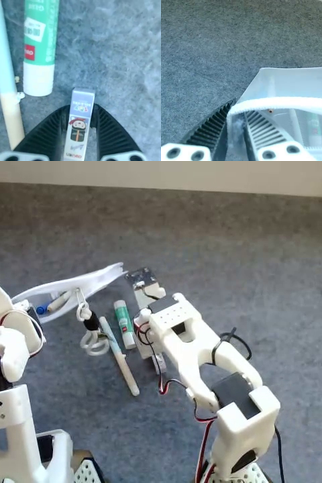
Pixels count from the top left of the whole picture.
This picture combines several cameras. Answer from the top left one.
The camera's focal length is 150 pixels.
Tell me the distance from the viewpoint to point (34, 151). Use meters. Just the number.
0.08

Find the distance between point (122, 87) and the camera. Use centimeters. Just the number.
11

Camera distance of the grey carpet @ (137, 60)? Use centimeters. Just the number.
11

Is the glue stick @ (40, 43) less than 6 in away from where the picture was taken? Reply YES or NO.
YES.

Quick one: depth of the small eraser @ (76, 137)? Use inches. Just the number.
4

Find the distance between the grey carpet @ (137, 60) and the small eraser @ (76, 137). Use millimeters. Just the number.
72

